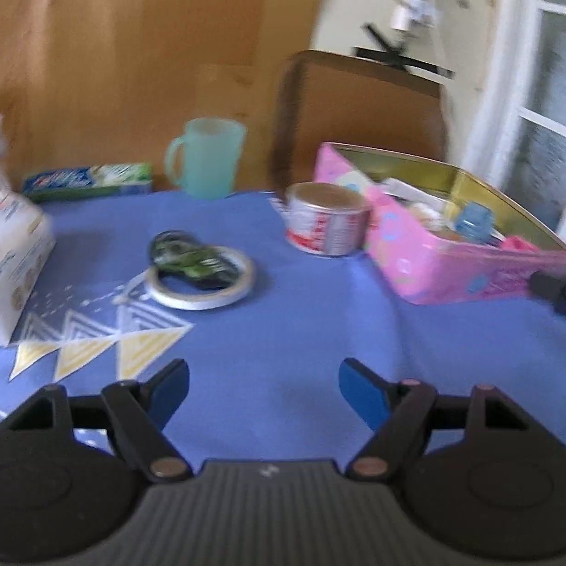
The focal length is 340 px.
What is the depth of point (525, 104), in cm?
49.7
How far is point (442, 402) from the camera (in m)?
0.09
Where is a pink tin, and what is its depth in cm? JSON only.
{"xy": [435, 264], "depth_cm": 27.7}
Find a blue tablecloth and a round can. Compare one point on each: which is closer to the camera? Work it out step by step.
Blue tablecloth: pixel (284, 328), depth: about 26.3 cm
Round can: pixel (327, 220), depth: about 33.2 cm
Depths: 26.3 < 33.2
Closer to the camera: blue tablecloth
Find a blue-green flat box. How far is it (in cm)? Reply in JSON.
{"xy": [87, 182], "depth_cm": 41.7}
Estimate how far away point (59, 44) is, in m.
0.33
